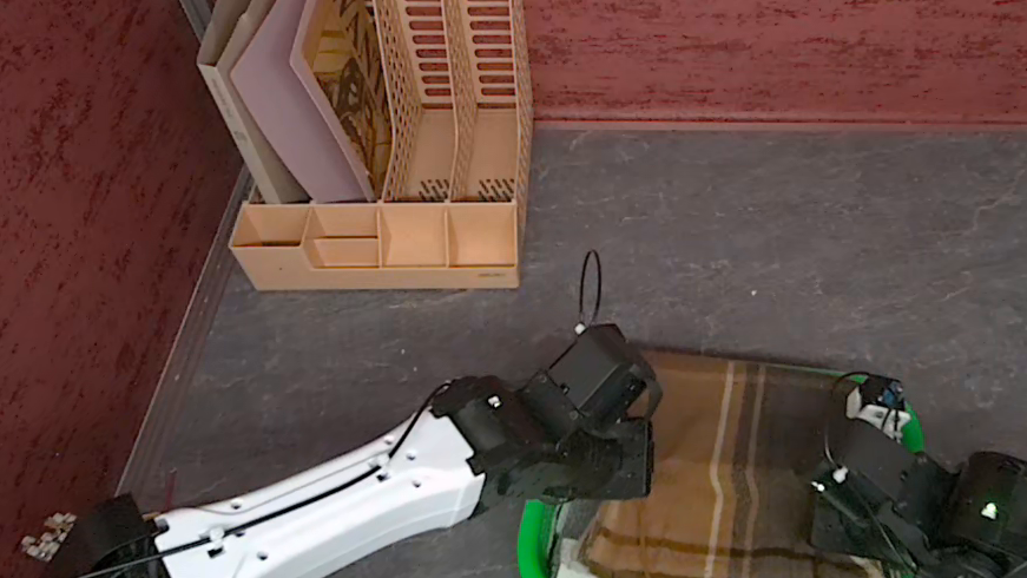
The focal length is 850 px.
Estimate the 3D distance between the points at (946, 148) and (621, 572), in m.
0.777
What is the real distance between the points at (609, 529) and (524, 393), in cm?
19.2
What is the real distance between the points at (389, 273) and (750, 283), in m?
0.442
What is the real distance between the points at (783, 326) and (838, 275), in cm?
10.6
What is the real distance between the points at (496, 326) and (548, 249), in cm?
13.0
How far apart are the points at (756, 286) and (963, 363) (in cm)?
25.7
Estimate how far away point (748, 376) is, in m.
0.848
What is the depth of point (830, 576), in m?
0.735
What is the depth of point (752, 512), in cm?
77.9
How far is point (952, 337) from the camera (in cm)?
102.0
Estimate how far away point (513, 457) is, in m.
0.550
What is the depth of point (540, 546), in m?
0.792
